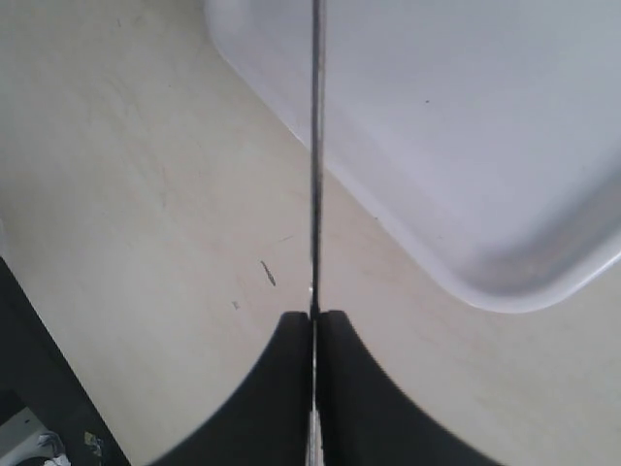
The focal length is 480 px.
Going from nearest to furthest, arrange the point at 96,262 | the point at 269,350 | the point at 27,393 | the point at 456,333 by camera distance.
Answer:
1. the point at 269,350
2. the point at 456,333
3. the point at 96,262
4. the point at 27,393

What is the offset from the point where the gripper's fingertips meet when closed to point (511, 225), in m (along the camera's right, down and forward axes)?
(0.070, -0.030, 0.049)

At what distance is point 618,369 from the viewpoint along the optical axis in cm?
15.8

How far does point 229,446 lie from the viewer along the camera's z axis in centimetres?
6.5

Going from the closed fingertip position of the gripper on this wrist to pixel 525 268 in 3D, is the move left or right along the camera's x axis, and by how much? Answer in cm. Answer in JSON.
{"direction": "right", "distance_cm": 7.3}

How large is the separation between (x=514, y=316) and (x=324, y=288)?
0.083m

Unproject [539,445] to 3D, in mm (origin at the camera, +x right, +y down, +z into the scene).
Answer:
(85, 85, 178)

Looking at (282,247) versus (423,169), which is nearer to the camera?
(423,169)

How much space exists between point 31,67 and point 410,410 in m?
0.359

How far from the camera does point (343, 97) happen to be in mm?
198

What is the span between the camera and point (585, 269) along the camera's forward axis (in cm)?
15.2

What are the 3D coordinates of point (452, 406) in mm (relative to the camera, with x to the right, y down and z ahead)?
(58, 78, 196)

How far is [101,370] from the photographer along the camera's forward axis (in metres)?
0.358

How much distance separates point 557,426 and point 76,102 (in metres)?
0.315

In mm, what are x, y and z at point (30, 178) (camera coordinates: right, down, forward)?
(-211, -27, 366)

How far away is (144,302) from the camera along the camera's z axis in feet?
1.017

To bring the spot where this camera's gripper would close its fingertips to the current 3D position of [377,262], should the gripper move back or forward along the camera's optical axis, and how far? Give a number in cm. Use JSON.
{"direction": "forward", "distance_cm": 8.4}

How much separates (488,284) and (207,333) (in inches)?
6.63

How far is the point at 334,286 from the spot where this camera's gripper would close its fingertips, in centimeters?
10.0

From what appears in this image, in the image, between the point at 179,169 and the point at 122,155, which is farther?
the point at 122,155

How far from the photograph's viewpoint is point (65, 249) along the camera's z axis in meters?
0.356

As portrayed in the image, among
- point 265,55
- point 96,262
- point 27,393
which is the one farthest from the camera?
point 27,393

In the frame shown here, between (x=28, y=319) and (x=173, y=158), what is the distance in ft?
0.840

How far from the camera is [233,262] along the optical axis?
0.256m

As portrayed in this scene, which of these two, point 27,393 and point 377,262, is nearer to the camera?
point 377,262

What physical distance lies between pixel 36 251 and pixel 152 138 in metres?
0.181

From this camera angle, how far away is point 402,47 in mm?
179
